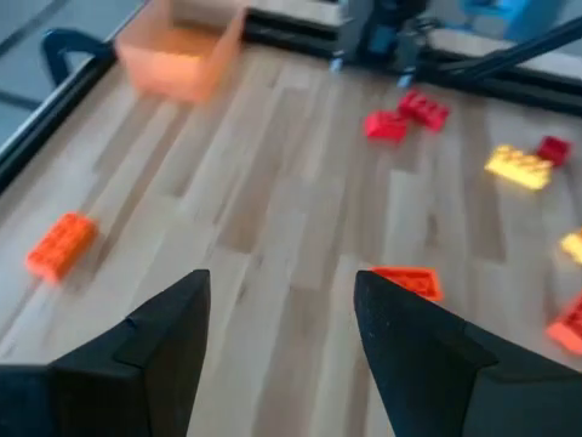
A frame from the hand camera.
> Whats the length of the orange-red block at pixel (69, 238)
(A) 136 mm
(B) 68 mm
B
> How broad is the orange-red block at pixel (69, 238)?
(A) 35 mm
(B) 104 mm
(C) 61 mm
(D) 21 mm
A
